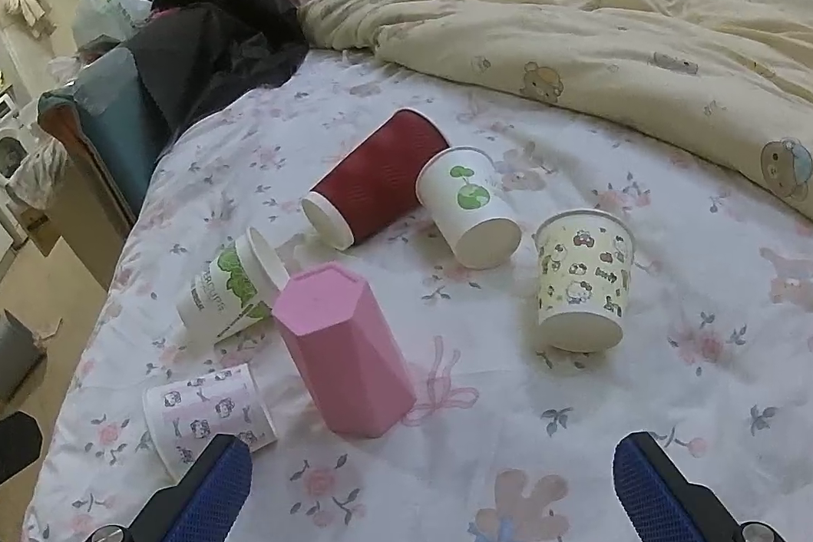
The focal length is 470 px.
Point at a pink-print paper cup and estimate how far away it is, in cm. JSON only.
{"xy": [209, 414], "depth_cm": 25.1}
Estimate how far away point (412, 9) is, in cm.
66.2
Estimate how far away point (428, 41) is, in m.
0.60
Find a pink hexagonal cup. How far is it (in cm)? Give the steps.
Location: (346, 352)
Edges: (299, 373), (390, 330)
Apparent span = sqrt((390 - 299)^2 + (373 - 330)^2) = 101 px
Physical span ≈ 5.5 cm
Depth = focal length * physical span / apparent span = 470 * 5.5 / 101 = 25.6 cm
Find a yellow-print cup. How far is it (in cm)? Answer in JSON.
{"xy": [581, 288], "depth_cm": 26.5}
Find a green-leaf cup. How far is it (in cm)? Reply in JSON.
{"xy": [228, 292], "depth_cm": 32.8}
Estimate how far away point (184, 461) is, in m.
0.24
